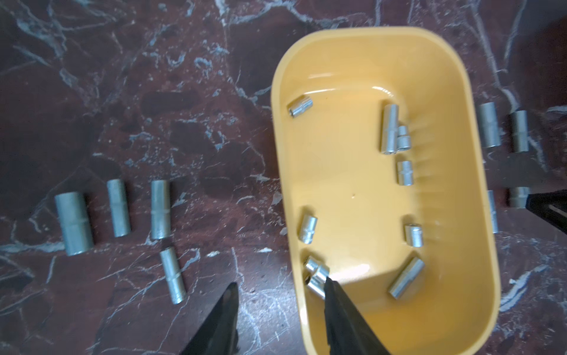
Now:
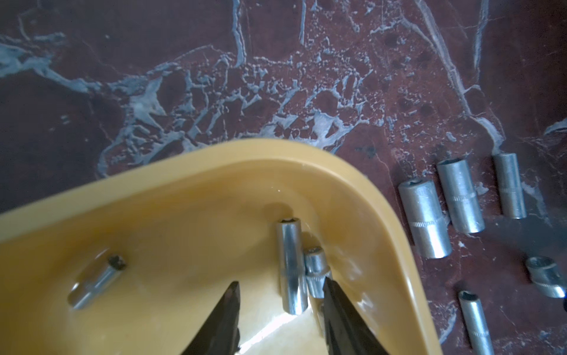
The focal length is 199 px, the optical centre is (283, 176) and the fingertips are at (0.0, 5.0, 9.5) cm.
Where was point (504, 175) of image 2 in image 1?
[516, 124]
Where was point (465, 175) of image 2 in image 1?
[492, 111]
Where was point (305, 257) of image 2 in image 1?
[398, 127]
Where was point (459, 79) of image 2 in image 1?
[494, 63]
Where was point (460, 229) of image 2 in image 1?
[484, 145]
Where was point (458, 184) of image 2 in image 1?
[487, 116]
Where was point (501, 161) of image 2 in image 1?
[515, 116]
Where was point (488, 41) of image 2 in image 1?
[515, 46]
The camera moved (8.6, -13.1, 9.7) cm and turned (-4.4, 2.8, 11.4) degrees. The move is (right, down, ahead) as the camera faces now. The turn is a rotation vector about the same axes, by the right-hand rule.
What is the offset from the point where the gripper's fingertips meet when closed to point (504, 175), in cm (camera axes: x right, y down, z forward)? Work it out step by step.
Same point in image 1: (516, 124)
Lens distortion: small
Corrected for the turn = (516, 124) rotated by (4.4, -2.8, -11.4) degrees = (485, 67)
Parallax in y = 67 − 175 = -108 px
Pixels from centre = 67 − 176 = -109 px
Depth = (focal length × move down − pixels from centre × move ahead) / parallax = (199 × (-13.1) − (-109) × 9.7) / (-108) = (-2606.9 − (-1057.3)) / (-108) = -1549.6 / (-108) = 14.3 cm
Right of the camera ≈ 16.1 cm
Down from the camera ≈ -0.1 cm
Offset = (right, down, depth) − fingertips = (16.1, -0.1, 14.3) − (0.0, 5.0, 9.5) = (16.1, -5.1, 4.8) cm
Between the fingers? no
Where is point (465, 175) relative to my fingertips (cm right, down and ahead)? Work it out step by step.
Same point in image 1: (492, 111)
Lens distortion: small
Corrected for the turn = (492, 111) rotated by (4.4, -2.8, -11.4) degrees = (462, 58)
Parallax in y = 58 − 175 = -117 px
Pixels from centre = 58 − 176 = -118 px
Depth = (focal length × move down − pixels from centre × move ahead) / parallax = (199 × (-13.1) − (-118) × 9.7) / (-117) = (-2606.9 − (-1144.6)) / (-117) = -1462.3 / (-117) = 12.5 cm
Right of the camera = (x − centre x) × depth / focal length = (465 − 283) × 12.5 / 199 = 11.4 cm
Down from the camera = (y − centre y) × depth / focal length = (175 − 176) × 12.5 / 199 = -0.1 cm
Offset = (right, down, depth) − fingertips = (11.4, -0.1, 12.5) − (0.0, 5.0, 9.5) = (11.4, -5.1, 3.0) cm
Between the fingers? no
